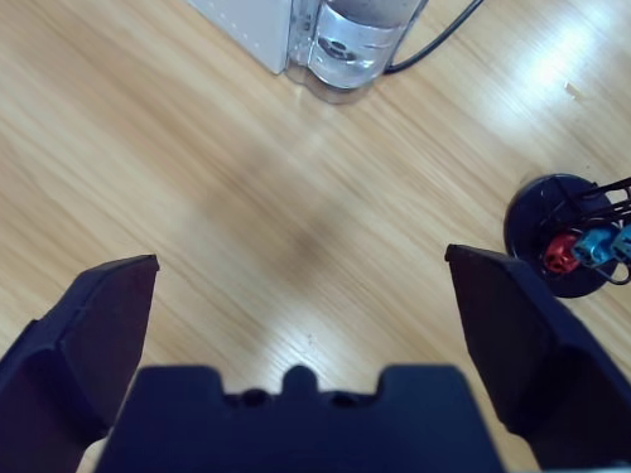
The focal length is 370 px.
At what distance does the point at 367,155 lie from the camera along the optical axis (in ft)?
1.11

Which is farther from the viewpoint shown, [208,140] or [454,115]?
[454,115]

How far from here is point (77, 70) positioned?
0.31 meters

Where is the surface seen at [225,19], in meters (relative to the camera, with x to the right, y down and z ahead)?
(-0.073, -0.173, 0.316)

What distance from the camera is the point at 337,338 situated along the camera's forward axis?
0.30 metres

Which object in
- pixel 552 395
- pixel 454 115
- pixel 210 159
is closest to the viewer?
pixel 552 395

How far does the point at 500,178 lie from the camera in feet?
1.16

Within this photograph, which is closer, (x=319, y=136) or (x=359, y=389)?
(x=359, y=389)

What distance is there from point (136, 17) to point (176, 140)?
0.367 ft

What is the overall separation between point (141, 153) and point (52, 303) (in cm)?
13.7

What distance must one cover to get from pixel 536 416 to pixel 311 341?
23.2 cm

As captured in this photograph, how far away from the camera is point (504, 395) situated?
0.283ft

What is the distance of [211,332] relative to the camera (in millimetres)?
290

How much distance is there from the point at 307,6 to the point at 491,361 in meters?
0.25

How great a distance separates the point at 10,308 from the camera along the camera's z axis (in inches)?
10.66

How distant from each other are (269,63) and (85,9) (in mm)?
161

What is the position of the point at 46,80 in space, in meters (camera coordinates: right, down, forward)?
(-0.218, -0.127, 0.306)

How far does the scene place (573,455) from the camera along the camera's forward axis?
0.07m

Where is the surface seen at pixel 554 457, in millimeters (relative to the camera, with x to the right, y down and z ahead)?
(49, 45, 74)

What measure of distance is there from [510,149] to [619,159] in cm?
11.2

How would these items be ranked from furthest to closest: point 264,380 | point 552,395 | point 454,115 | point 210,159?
point 454,115 > point 210,159 > point 264,380 > point 552,395

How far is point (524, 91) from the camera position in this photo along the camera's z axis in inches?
14.59

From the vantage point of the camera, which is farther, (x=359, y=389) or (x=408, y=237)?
(x=408, y=237)
